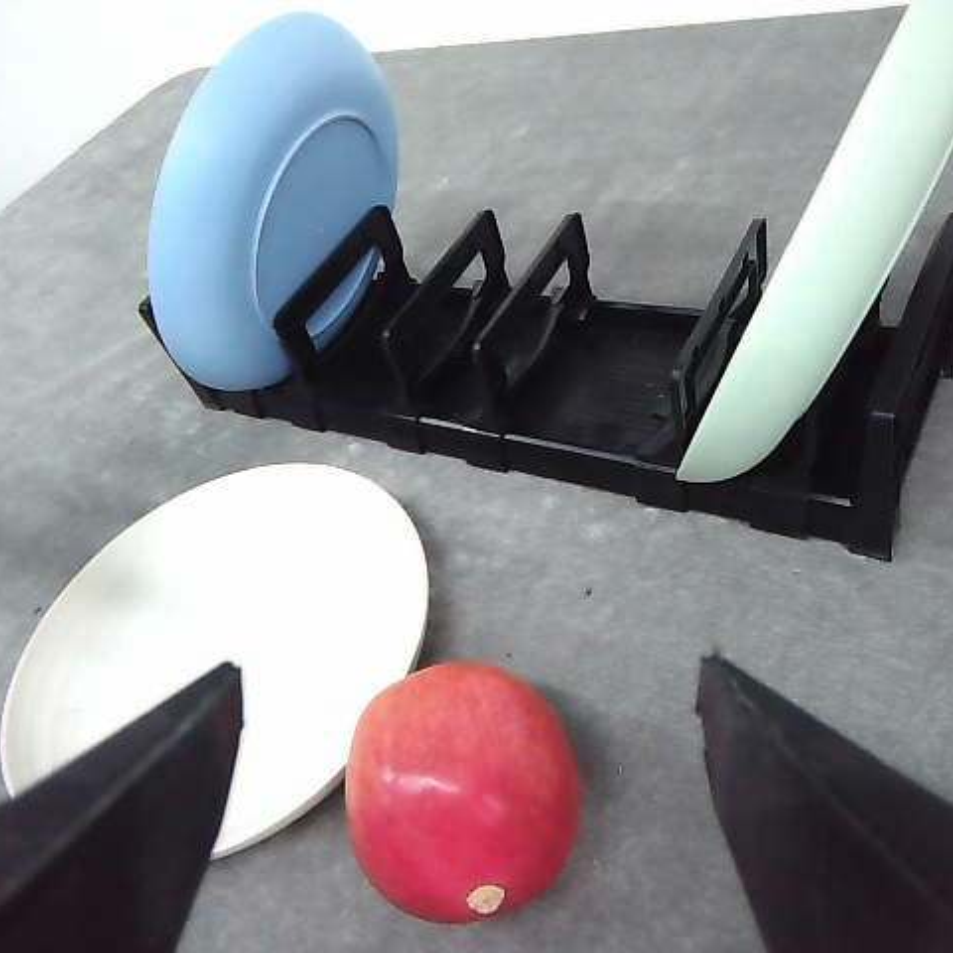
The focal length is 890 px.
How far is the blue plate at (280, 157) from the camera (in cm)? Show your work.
True size ≈ 17.2 cm
Edge pixels: (169, 349), (358, 44)
Size in pixels = √((358 - 169)² + (349 - 44)²) = 359 px
Distance from the camera = focal length · true size / size in pixels = 890 · 17.2 / 359 = 42.6 cm
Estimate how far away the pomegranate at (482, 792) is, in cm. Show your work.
True size ≈ 7.4 cm
Edge pixels: (346, 792), (578, 792)
Size in pixels = 578 - 346 = 232 px
Distance from the camera = focal length · true size / size in pixels = 890 · 7.4 / 232 = 28.4 cm
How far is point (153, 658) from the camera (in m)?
0.430
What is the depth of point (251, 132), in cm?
39.0
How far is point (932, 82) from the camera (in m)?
0.239
